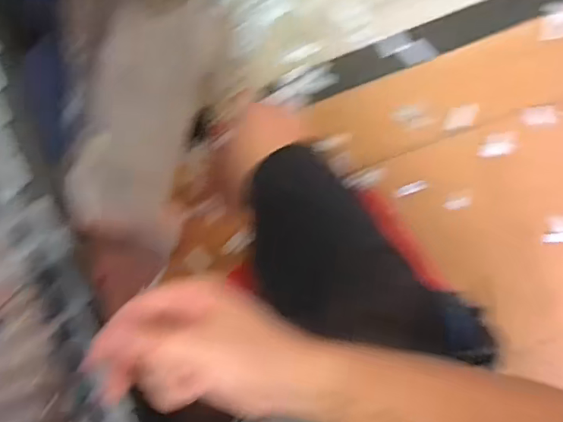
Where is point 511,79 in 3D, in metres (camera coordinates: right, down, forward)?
(0.477, -0.281, 1.088)

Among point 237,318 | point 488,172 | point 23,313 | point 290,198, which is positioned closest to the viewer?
point 237,318

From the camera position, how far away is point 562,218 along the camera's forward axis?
1.094 meters

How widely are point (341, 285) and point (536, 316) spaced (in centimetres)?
68.7

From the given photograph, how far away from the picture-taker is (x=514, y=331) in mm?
1132

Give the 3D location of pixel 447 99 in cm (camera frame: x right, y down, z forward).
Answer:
(35.4, -24.7, 111.3)

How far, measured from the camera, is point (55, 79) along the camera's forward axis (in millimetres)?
949

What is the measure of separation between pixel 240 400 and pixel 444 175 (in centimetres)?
89.3

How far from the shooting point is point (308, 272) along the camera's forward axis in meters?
0.624

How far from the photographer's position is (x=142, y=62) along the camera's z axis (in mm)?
1031

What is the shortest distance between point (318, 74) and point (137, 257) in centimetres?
56.0

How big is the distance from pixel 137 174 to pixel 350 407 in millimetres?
859

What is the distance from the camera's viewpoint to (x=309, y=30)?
1.028 metres

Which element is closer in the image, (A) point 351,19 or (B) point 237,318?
(B) point 237,318

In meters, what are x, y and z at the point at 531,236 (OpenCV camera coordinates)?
(0.517, 0.048, 1.114)

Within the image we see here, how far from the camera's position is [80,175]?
40.04 inches

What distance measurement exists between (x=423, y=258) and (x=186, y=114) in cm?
60.8

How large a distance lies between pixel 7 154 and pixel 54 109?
2.232 feet

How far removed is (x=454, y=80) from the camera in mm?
1101

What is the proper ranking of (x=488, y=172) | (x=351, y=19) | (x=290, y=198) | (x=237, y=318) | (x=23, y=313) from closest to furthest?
(x=237, y=318)
(x=23, y=313)
(x=290, y=198)
(x=351, y=19)
(x=488, y=172)

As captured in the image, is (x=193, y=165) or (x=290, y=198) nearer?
(x=290, y=198)

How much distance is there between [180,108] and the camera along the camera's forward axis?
108.2 centimetres

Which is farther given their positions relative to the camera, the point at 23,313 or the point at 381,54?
the point at 381,54
